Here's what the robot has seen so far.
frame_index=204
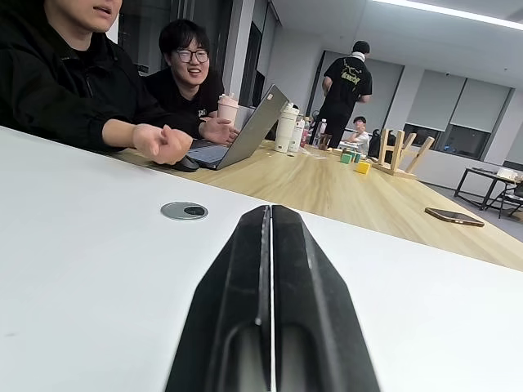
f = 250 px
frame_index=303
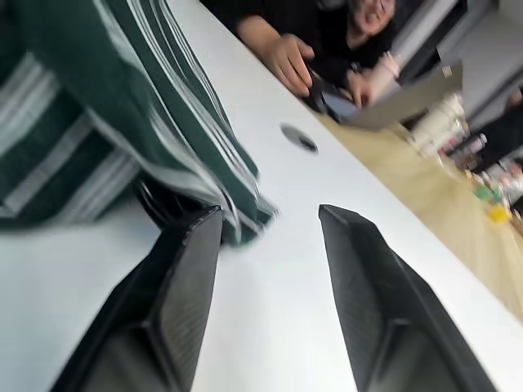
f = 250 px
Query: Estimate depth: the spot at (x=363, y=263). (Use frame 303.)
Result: 6.3 centimeters
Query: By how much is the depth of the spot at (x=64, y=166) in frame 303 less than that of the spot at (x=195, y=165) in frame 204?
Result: 45.3 centimeters
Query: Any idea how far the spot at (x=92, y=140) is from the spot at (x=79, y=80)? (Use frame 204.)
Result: 26.3 centimeters
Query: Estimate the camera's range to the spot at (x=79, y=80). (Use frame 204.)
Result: 62.7 centimeters
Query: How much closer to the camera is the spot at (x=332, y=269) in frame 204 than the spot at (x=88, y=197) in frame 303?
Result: 5.4 centimeters
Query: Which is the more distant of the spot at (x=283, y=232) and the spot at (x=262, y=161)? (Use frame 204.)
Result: the spot at (x=262, y=161)
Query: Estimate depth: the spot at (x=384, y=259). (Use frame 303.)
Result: 6.3 centimeters
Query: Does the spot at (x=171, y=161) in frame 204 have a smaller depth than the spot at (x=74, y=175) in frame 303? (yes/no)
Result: no
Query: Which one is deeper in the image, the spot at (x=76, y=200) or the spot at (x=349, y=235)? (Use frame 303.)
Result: the spot at (x=76, y=200)
